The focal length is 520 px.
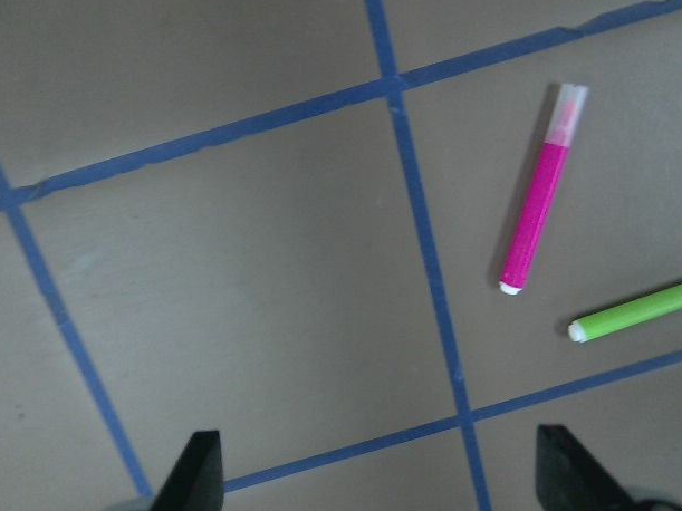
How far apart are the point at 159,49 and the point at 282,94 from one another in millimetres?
72

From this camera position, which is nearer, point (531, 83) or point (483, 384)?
point (531, 83)

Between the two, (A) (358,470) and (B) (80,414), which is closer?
(B) (80,414)

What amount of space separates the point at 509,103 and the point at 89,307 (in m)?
0.29

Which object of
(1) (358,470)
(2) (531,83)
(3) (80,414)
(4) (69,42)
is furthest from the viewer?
(1) (358,470)

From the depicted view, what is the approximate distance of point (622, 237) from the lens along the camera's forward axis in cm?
34.6

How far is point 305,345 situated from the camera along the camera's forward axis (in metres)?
0.35

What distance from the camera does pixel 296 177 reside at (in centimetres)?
31.7

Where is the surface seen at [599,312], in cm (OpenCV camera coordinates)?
(17.7, 3.9, 35.6)

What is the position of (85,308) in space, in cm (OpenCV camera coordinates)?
(-16.4, 3.4, 33.2)

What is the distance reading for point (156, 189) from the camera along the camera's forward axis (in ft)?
1.03

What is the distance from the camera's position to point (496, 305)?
35.4 cm

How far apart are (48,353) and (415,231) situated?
25.3 cm

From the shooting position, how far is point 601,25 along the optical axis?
0.30 m

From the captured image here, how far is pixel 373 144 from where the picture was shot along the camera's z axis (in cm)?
31.4

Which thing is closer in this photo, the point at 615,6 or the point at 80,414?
the point at 615,6

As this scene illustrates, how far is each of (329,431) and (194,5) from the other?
28.9 cm

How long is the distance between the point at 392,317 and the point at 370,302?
0.02 meters

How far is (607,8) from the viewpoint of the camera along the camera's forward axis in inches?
11.83

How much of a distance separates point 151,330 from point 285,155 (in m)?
0.14

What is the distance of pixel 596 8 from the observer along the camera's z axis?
0.30m

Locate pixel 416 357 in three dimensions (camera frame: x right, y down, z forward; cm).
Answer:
(5.3, 7.1, 36.2)

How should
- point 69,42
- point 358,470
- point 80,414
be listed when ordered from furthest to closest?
point 358,470, point 80,414, point 69,42
